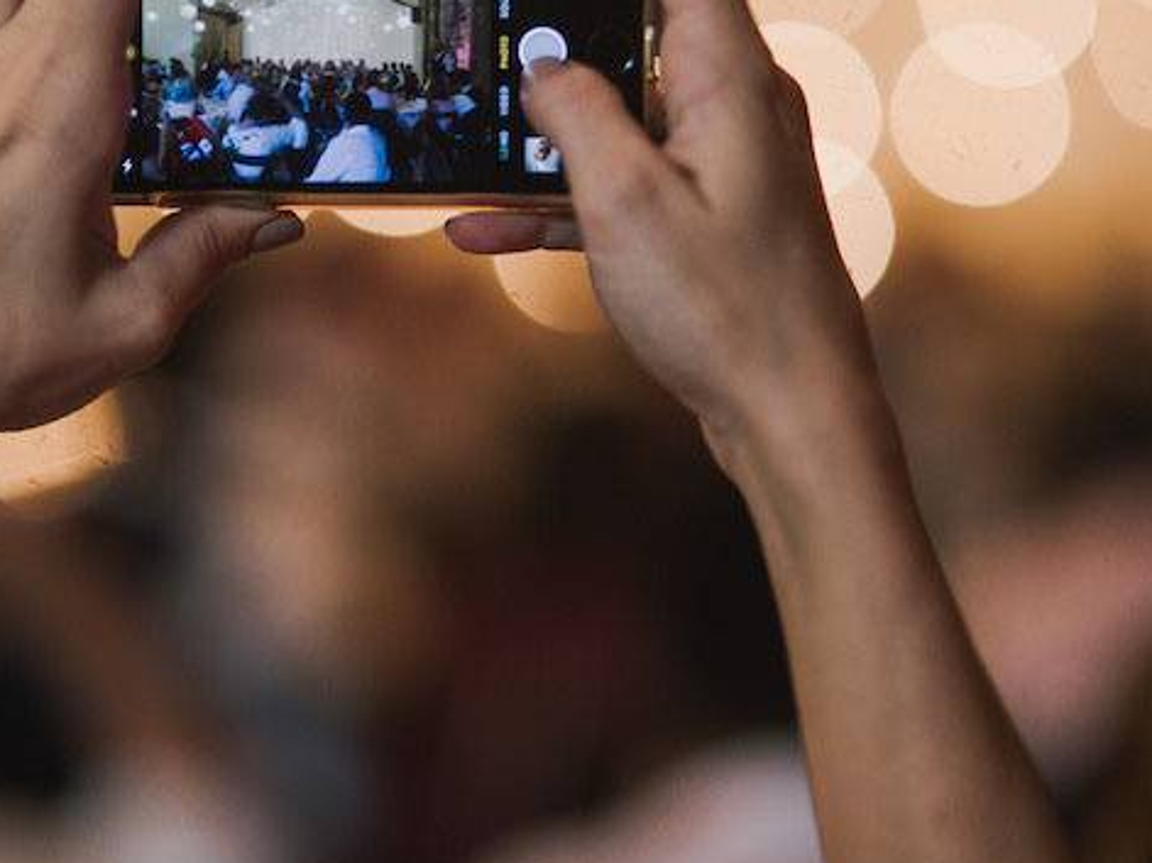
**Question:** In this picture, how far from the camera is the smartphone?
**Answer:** about 40.6 cm

